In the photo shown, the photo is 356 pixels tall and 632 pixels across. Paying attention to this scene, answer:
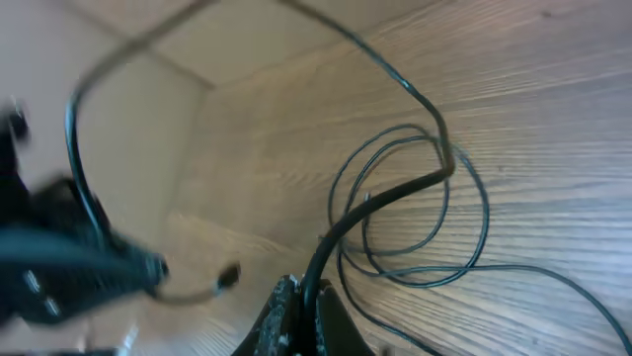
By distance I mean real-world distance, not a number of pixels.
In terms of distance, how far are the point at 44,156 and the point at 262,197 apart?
0.544 m

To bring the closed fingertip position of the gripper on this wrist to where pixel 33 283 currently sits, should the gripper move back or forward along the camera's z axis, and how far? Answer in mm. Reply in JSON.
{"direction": "forward", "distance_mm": 78}

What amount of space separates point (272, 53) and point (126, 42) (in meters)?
0.417

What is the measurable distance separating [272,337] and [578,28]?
406 millimetres

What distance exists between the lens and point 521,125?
32.2 cm

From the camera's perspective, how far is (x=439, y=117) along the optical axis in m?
0.391

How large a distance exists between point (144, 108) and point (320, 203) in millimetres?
640

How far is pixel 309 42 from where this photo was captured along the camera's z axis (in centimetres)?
62.0

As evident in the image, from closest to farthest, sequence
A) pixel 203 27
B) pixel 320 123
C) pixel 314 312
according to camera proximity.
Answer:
1. pixel 314 312
2. pixel 320 123
3. pixel 203 27

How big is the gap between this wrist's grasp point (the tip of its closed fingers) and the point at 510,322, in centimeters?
27.3

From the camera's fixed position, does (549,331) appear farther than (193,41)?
No

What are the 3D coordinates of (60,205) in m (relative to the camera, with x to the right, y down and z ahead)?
(-0.150, 0.017, 0.188)

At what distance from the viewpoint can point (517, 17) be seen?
1.171ft

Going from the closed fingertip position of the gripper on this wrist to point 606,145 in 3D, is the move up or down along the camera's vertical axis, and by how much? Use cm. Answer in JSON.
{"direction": "up", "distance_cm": 6.1}

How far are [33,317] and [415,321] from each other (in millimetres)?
321

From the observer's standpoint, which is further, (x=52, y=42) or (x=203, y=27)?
(x=52, y=42)

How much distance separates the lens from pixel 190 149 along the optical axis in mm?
942

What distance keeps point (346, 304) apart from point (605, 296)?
0.838 feet

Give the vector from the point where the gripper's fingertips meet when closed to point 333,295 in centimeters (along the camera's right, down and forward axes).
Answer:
(0.5, -0.5, -1.3)

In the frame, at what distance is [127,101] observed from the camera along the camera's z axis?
2.745 feet

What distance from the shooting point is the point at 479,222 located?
324 mm

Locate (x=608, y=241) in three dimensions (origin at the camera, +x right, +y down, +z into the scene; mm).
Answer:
(234, 52, 252)

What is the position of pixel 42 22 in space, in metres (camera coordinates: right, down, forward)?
(-0.603, -0.343, 0.709)

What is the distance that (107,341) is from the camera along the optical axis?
2.768ft

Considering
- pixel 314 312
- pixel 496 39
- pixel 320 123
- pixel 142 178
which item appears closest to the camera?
pixel 314 312

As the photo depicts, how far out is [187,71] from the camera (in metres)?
0.928
